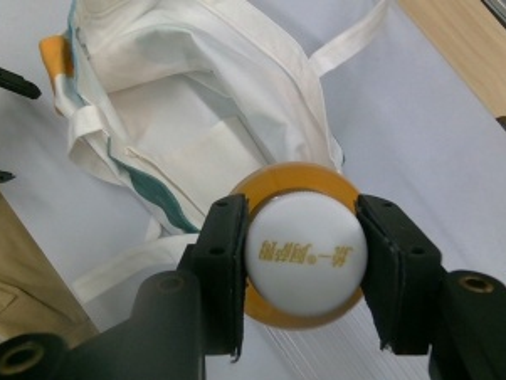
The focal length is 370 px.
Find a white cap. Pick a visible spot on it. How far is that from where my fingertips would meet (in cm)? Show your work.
Where the fingertips would meet: at (299, 222), depth ≈ 11.2 cm
White cap: at (306, 246), depth ≈ 8.7 cm
Ahead = object depth − fingertip depth = 8.7 − 11.2 = -2.5 cm
Right of the fingertips ≈ 0.0 cm
Down from the fingertips ≈ 0.4 cm
Total distance = √(ahead² + right² + down²) = √((-2.5)² + 0.0² + 0.4²) = 2.5 cm
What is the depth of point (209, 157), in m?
0.413
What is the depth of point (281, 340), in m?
0.400
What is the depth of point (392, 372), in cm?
39.6
